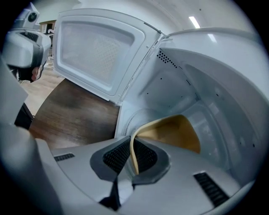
Operator: Tell me the distance from the viewpoint to the tan container at 176,131.
Robot: Depth: 6.1 inches.
Operator: What's the range from the camera to the spot at pixel 177,123?
Robot: Maybe 6.2 inches.
Operator: Depth ordering question: the spot at pixel 152,149 in front of the spot at pixel 102,64 relative to the camera? Return a boolean.
Robot: true
Operator: Which has the larger distance to the camera, the spot at pixel 78,101 or the spot at pixel 172,103?
Robot: The spot at pixel 172,103.
Operator: In the actual world, the spot at pixel 180,136 is how far from the tan container at 176,131?
Robot: 0.7 inches or so.
Operator: I need the actual distance from the spot at pixel 172,103 to the spot at pixel 102,64, not the on-screen one.
Robot: Just about 11.2 inches.
Operator: What is the distance between the camera and the spot at pixel 180,136?
Robot: Its depth is about 5.9 inches.
